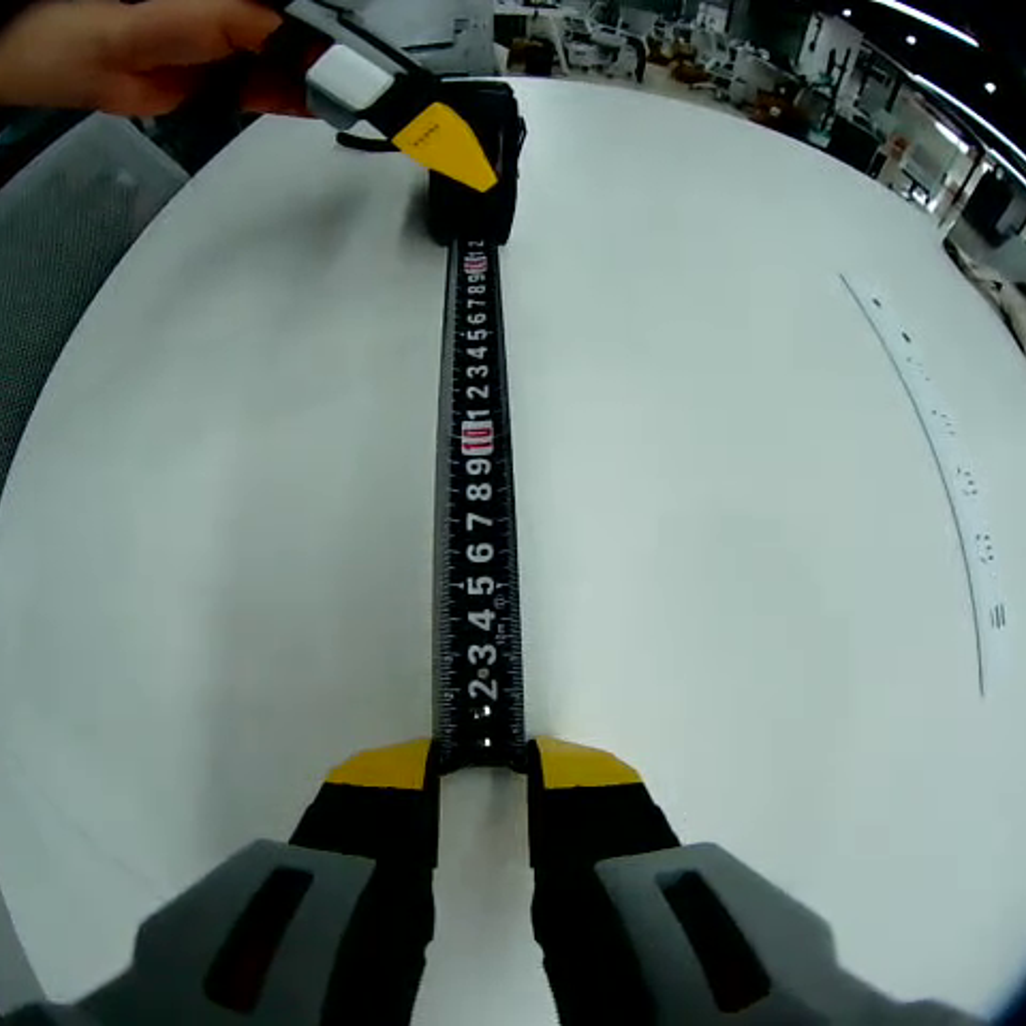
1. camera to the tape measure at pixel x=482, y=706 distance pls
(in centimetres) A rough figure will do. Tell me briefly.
The distance from the camera to the tape measure at pixel x=482, y=706 is 12 centimetres.
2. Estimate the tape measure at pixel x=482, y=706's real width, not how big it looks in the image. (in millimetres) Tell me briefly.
For the tape measure at pixel x=482, y=706, the width is 24 millimetres.
